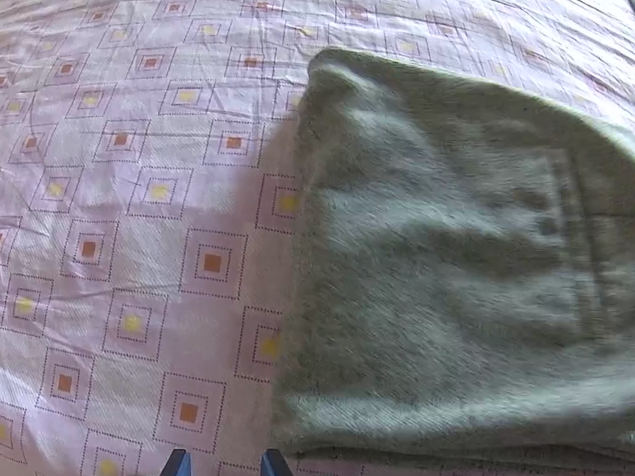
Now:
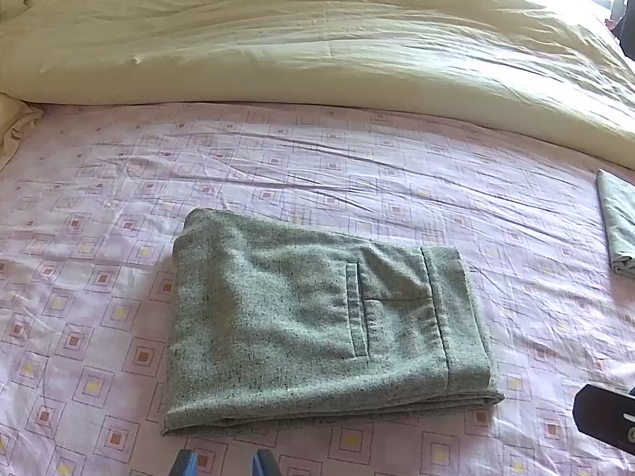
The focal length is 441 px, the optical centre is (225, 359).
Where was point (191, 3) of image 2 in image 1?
out of view
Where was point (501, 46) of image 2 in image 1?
out of view
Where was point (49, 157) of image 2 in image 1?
out of view
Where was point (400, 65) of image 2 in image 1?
out of view
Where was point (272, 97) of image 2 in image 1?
out of view
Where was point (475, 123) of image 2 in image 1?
out of view
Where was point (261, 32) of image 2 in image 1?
out of view
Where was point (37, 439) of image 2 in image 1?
[22, 168]
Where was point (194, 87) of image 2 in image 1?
out of view
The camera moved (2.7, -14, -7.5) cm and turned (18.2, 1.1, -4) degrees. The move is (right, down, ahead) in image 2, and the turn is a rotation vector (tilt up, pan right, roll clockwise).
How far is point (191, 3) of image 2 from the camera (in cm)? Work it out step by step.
Match in image 1: out of view, so can't triangulate
Depth by eye ≈ 86.9 cm
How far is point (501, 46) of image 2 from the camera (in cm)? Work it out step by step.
Match in image 1: out of view, so can't triangulate
Depth by eye ≈ 67.5 cm
